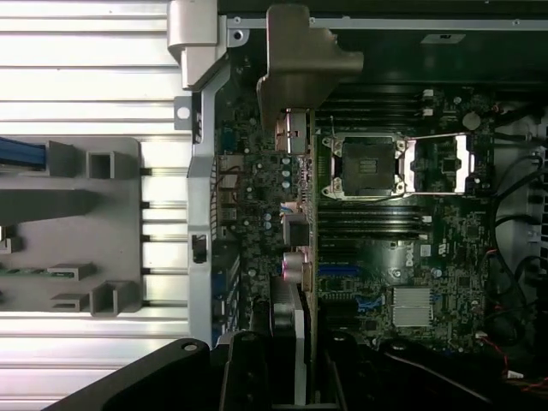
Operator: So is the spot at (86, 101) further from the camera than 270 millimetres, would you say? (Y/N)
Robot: Y
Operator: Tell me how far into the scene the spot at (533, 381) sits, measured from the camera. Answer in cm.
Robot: 37.1 centimetres
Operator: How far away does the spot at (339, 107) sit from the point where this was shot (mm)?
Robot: 372 millimetres
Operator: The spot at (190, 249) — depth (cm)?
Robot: 23.3 centimetres
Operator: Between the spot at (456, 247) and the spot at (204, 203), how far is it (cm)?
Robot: 30.0 centimetres
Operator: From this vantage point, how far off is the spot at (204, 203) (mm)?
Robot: 230 millimetres
